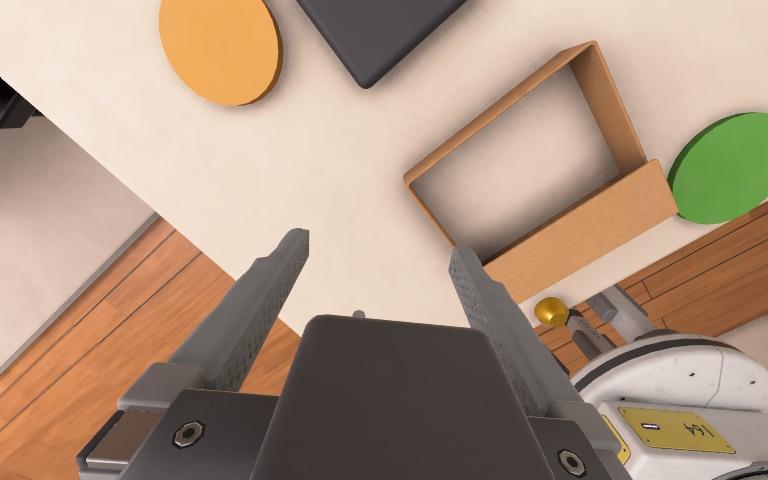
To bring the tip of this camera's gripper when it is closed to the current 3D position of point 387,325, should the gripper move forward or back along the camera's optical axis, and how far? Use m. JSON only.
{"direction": "back", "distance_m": 0.120}

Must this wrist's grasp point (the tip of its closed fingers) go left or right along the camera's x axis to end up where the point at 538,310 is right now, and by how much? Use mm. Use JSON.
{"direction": "right", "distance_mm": 190}

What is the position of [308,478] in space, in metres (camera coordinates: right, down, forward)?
(-0.007, 0.022, 0.027)

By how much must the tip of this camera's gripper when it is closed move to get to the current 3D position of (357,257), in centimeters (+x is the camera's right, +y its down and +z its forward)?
(-2.9, 1.4, 17.0)

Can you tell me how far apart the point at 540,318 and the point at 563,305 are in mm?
30

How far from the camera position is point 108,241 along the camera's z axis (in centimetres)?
120.1

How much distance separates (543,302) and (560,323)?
0.029m

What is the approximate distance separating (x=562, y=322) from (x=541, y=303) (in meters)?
0.030

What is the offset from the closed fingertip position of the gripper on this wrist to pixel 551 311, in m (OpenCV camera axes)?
(0.199, 0.078, 0.178)

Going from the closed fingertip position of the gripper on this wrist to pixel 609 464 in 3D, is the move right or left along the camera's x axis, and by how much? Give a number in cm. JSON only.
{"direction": "right", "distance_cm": 5.1}

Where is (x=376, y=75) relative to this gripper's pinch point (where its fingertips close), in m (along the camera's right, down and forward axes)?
(-0.004, -0.142, 0.074)

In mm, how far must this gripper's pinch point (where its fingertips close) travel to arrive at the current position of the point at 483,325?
73

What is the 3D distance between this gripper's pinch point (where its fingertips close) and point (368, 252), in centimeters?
16.8

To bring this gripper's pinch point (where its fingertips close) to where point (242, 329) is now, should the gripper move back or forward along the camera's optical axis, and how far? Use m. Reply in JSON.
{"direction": "back", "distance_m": 0.080}

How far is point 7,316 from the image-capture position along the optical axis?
4.428 feet

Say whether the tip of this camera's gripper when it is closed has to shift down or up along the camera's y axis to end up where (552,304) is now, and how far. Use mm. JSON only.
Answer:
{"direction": "down", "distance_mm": 70}

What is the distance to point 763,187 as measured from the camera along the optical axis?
0.978ft

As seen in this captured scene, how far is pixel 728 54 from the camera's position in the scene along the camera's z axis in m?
0.259

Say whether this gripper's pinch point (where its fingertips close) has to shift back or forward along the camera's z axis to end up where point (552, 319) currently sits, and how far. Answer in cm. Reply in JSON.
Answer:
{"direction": "forward", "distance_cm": 17.8}

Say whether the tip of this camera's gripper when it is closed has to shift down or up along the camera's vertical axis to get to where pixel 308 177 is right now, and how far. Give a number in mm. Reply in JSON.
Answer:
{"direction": "up", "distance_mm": 70}
